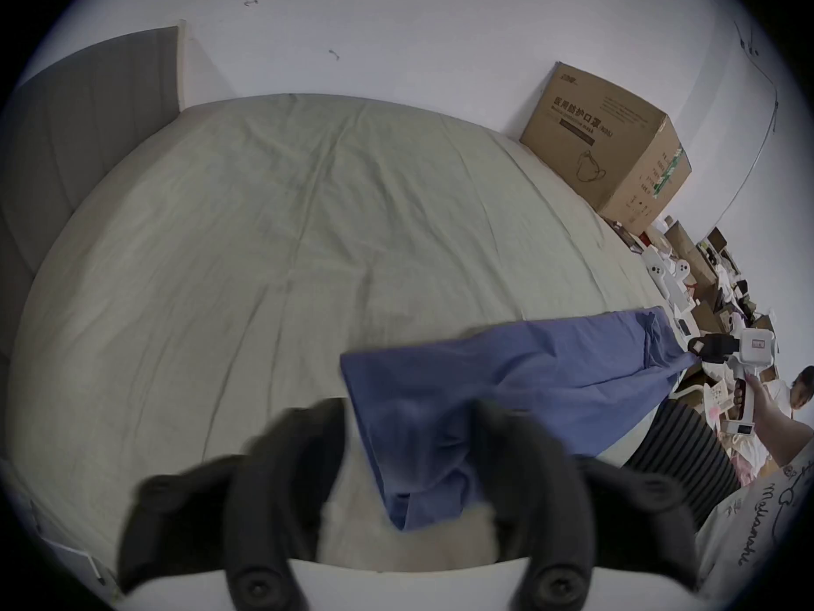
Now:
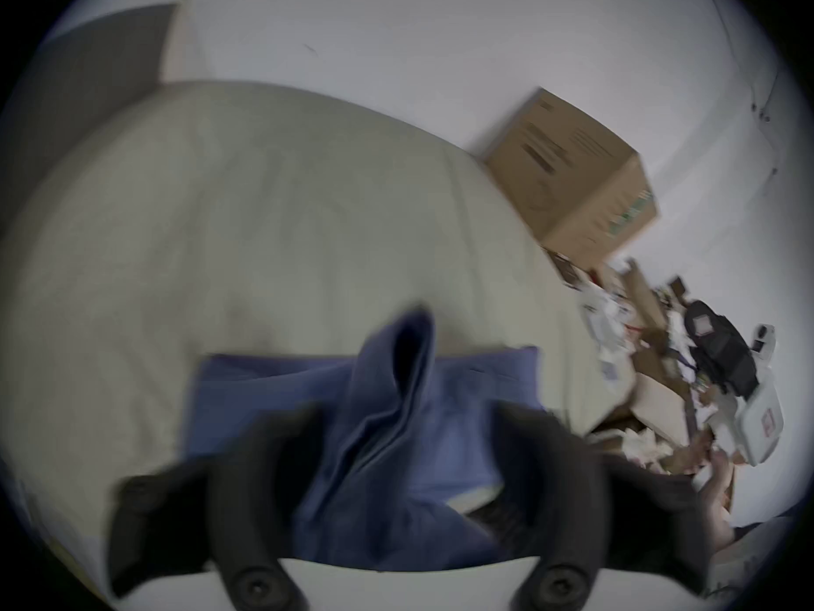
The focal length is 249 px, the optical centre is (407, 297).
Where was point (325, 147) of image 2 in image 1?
[402, 146]
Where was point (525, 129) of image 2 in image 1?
[556, 104]
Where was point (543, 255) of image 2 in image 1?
[607, 225]
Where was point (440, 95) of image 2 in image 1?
[473, 87]
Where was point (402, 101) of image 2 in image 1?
[438, 98]
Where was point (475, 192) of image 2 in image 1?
[535, 174]
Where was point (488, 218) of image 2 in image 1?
[556, 197]
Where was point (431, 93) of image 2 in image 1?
[463, 86]
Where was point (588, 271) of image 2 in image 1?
[640, 235]
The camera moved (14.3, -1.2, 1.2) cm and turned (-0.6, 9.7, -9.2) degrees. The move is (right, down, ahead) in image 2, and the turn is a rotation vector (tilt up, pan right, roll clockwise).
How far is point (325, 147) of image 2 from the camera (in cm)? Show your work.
Same point in image 1: (402, 146)
Lens distortion: too large to triangulate
Depth: about 47.2 cm
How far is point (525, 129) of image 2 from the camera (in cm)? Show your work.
Same point in image 1: (556, 104)
Lens distortion: too large to triangulate
Depth: about 86.0 cm
